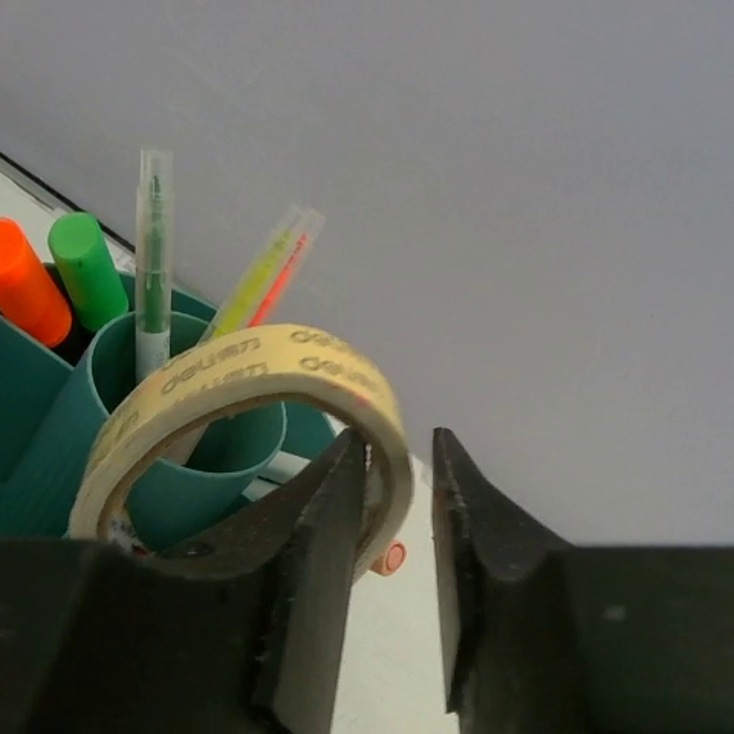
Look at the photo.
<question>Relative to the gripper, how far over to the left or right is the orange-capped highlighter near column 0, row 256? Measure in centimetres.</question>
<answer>left: 12</answer>
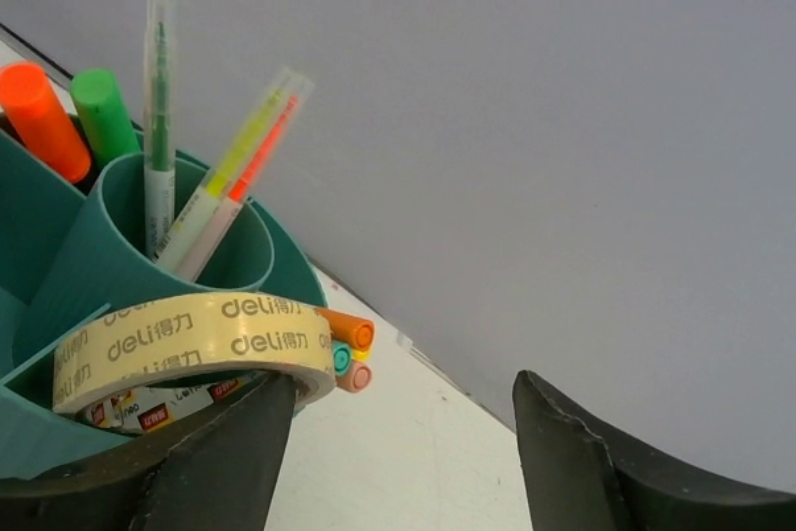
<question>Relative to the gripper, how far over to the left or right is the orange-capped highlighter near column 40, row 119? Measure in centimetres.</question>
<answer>left: 12</answer>
